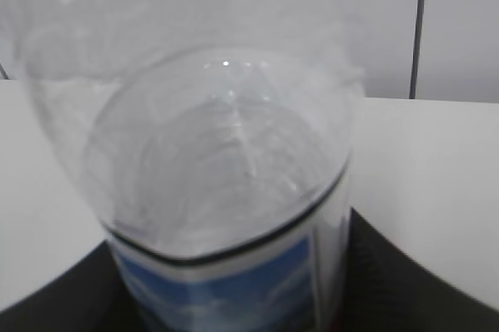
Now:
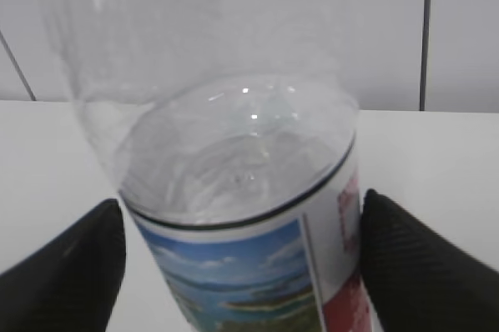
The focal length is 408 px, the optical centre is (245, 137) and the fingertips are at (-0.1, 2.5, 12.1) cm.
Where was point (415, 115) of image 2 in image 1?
[406, 104]
